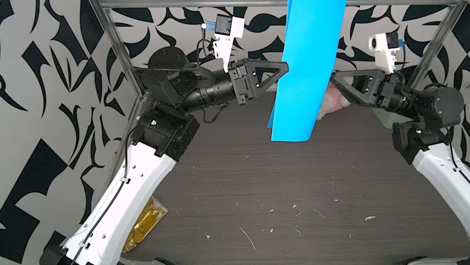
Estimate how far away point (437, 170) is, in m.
0.508
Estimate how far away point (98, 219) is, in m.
0.399
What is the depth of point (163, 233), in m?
0.855
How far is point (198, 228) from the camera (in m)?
0.872
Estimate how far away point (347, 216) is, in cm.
88.9
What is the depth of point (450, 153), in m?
0.519
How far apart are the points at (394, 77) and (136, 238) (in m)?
0.802
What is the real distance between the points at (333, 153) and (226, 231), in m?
0.452
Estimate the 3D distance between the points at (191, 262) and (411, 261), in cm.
57.5
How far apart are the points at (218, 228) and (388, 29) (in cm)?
90.1
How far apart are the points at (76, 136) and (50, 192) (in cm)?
18.4
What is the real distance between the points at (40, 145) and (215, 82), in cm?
56.1
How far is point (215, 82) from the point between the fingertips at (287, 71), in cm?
12.9
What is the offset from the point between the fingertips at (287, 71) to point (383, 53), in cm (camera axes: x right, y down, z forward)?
18.2, -3.8, 3.0
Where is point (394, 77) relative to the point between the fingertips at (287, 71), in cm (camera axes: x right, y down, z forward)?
18.9, 1.2, 0.0
